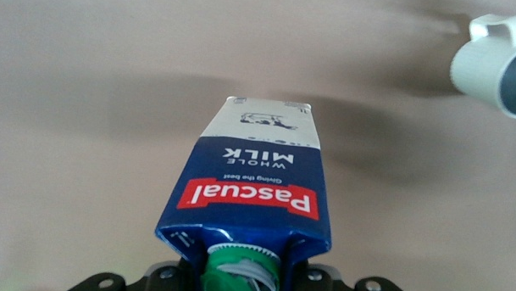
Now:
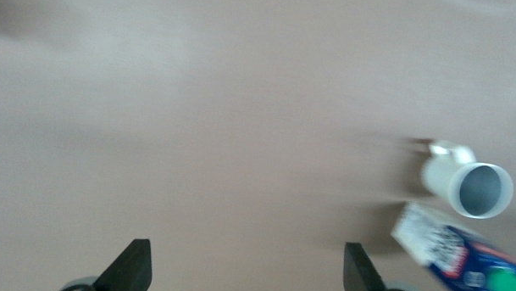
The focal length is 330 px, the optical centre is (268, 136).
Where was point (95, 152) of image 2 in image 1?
out of view
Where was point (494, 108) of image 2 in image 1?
out of view
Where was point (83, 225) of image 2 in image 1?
out of view
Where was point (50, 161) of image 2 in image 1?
out of view
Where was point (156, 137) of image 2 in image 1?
[79, 5]
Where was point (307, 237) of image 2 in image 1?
hidden
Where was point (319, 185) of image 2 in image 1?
[305, 76]
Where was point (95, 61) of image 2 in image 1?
out of view
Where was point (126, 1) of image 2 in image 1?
out of view
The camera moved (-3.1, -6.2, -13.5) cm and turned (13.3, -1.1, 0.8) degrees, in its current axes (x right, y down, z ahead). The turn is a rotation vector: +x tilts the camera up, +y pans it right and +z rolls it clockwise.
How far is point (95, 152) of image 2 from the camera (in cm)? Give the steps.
Same point in image 1: out of view, so can't triangulate
Estimated depth ~ 56.1 cm
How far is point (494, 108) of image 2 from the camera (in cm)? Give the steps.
Same point in image 1: out of view, so can't triangulate
Estimated depth ~ 55.1 cm
